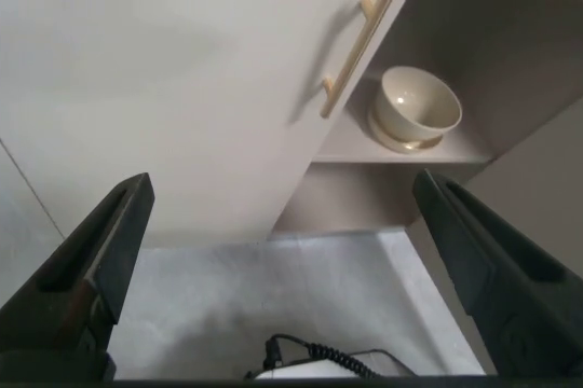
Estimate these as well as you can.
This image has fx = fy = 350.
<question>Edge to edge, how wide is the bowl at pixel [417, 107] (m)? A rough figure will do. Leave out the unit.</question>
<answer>0.14</answer>
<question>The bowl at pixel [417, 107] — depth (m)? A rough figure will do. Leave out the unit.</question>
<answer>0.63</answer>
